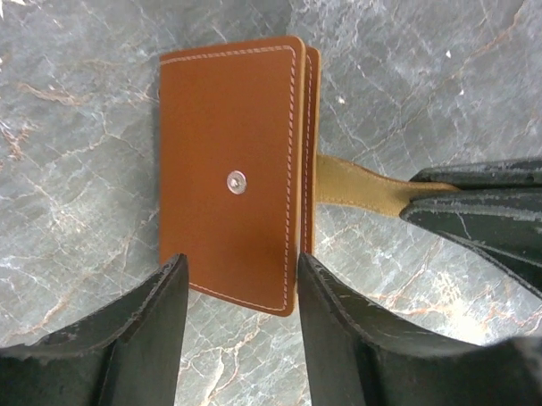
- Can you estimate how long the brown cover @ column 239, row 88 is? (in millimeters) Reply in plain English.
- The longest visible dimension of the brown cover @ column 239, row 88 is 102 millimeters.
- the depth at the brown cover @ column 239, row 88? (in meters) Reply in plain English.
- Seen from the camera, the brown cover @ column 239, row 88 lies at a depth of 0.145 meters.
